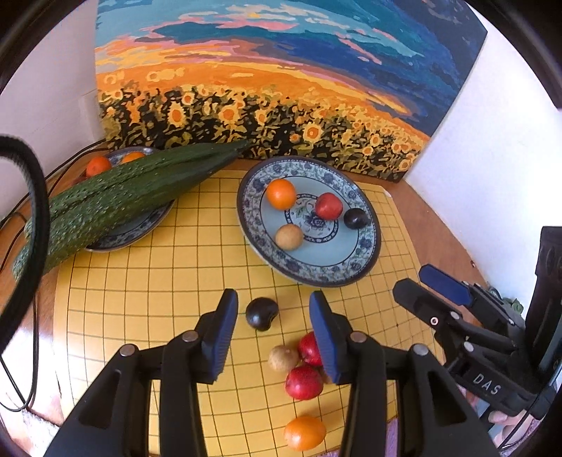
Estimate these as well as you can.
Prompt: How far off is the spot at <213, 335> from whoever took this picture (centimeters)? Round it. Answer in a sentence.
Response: Measured from the camera, the spot at <213, 335> is 8 cm away.

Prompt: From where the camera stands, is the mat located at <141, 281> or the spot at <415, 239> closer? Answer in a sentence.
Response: Between the mat located at <141, 281> and the spot at <415, 239>, the one closer to the camera is the mat located at <141, 281>.

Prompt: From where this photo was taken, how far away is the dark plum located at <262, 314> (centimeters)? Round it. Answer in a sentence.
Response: The distance between the lens and the dark plum located at <262, 314> is 16 cm.

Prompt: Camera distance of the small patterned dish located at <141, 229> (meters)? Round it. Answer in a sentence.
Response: Along the camera's viewing axis, the small patterned dish located at <141, 229> is 0.18 m out.

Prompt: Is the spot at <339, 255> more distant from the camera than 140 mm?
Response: yep

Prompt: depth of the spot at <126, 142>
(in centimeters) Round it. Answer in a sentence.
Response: Seen from the camera, the spot at <126, 142> lies at a depth of 21 cm.

